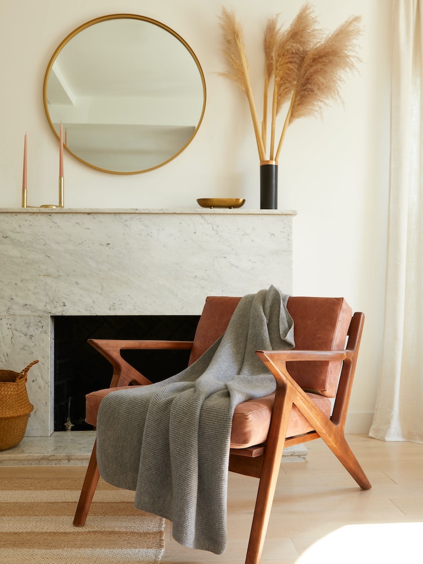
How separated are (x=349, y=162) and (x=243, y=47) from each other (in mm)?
868

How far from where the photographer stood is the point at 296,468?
95.3 inches

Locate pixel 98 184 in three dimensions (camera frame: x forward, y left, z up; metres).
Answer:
(2.99, 0.64, 0.55)

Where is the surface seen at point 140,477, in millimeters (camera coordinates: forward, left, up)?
(1586, 214, -587)

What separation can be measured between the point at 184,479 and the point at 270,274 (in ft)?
4.78

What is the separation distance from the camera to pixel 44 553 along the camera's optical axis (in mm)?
1614

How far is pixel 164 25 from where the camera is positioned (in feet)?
9.69

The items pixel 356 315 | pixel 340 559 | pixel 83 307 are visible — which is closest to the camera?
pixel 340 559

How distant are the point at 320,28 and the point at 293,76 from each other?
1.28 ft

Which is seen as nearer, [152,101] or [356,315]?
[356,315]

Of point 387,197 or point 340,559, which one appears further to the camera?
point 387,197

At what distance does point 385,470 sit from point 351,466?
1.46 feet

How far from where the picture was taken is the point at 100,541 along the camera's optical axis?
5.52 ft

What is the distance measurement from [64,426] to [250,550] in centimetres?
176

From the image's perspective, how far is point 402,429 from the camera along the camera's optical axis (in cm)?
287

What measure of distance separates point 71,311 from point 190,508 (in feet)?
4.97

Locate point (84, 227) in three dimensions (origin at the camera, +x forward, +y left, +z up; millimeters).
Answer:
(2736, 656, 285)

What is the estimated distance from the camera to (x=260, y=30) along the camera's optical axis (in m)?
2.98

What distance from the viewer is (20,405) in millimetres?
2557

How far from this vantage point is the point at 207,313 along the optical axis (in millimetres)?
2324

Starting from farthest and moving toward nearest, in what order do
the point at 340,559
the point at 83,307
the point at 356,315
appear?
the point at 83,307 → the point at 356,315 → the point at 340,559

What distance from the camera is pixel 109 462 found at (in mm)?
1685

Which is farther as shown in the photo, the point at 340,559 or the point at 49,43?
the point at 49,43
